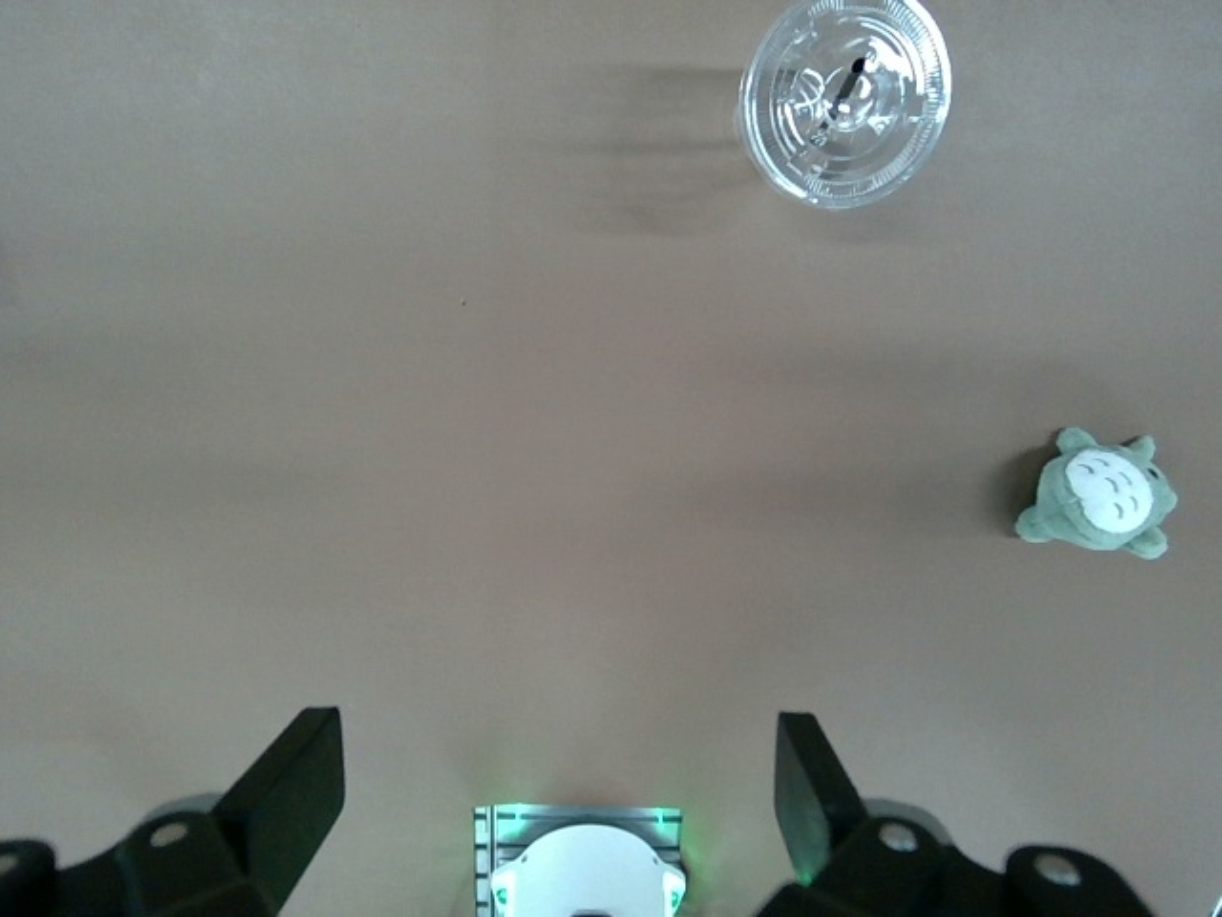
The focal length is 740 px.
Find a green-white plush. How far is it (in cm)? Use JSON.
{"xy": [1104, 497], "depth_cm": 51.6}
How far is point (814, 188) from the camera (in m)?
0.36
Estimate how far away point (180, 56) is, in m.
0.46
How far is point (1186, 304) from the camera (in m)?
0.53
